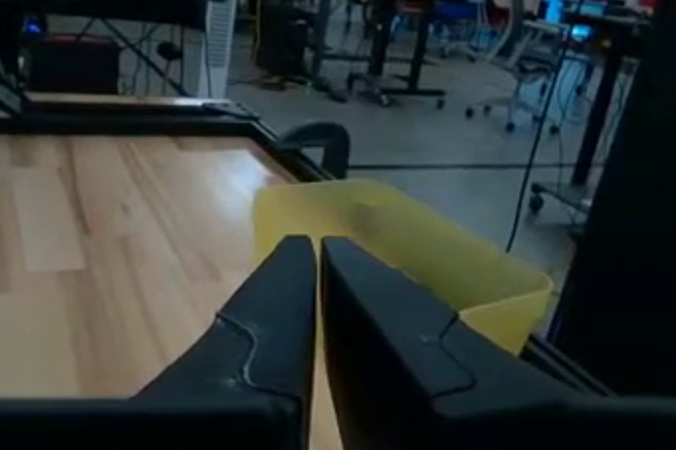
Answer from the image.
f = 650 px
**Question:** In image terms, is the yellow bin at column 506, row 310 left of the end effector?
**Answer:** Nope

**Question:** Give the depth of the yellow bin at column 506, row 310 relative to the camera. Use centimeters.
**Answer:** 37.7 cm

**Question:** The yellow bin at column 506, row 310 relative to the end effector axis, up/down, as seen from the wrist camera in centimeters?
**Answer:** 16.2 cm down

